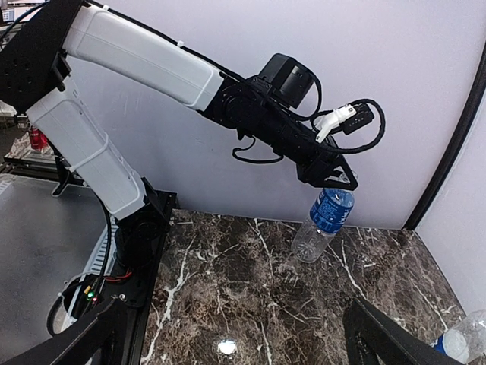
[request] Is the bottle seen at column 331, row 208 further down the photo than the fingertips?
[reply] no
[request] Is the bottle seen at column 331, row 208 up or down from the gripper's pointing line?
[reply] down
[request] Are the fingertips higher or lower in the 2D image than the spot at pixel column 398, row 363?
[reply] higher
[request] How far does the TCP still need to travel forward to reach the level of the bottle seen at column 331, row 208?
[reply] approximately 28.2 centimetres
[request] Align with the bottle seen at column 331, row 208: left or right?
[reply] right
